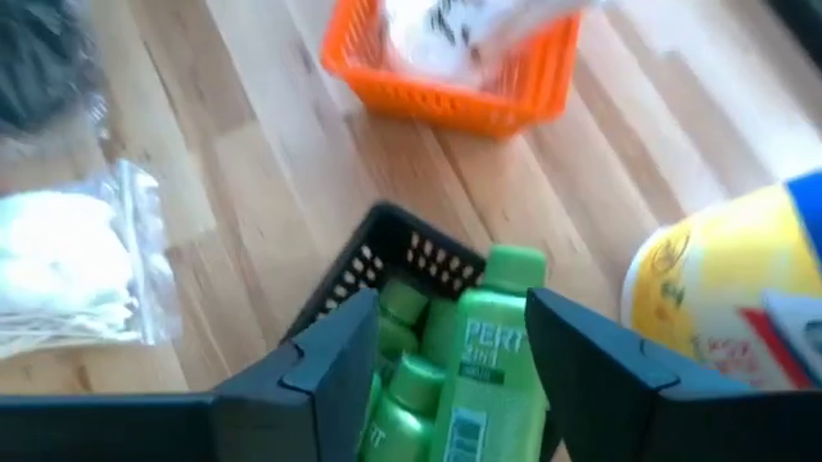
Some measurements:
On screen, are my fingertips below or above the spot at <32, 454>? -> The fingertips appear above the spot at <32, 454> in the frame.
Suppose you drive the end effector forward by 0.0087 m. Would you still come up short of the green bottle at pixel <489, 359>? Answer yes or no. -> yes
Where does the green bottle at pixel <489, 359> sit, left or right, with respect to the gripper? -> My answer: right.
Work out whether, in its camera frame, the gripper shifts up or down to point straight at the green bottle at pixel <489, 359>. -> Move down in the image.
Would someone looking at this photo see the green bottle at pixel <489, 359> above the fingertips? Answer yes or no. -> No.
